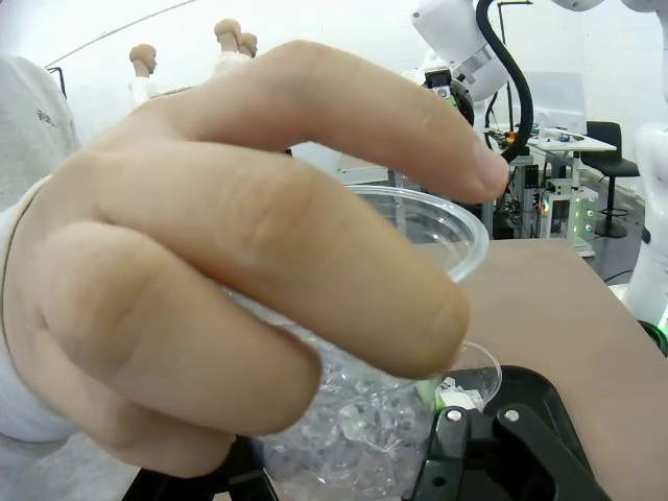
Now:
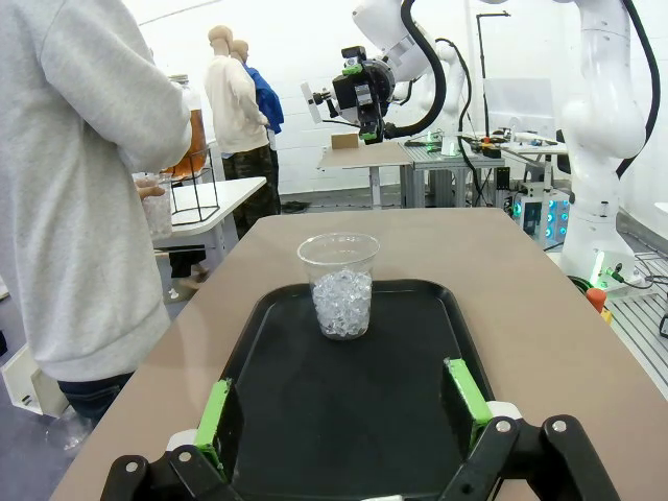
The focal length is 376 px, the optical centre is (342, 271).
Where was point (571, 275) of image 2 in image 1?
[640, 319]
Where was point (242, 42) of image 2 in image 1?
[250, 35]
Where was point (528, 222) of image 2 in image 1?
[555, 220]
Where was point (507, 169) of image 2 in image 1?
[536, 167]
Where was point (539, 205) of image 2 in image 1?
[566, 202]
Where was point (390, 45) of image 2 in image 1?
[462, 58]
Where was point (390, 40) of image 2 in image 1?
[462, 51]
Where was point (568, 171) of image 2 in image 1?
[594, 167]
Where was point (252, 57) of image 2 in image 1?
[259, 50]
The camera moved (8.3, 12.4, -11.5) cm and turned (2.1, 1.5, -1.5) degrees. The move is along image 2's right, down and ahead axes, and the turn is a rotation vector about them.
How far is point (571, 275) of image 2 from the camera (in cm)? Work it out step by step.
Same point in image 1: (640, 319)
Lens distortion: too large to triangulate
Depth by eye ~ 73.2 cm
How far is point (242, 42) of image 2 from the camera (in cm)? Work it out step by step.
Same point in image 1: (250, 35)
Lens distortion: too large to triangulate
Depth by eye ~ 218.6 cm
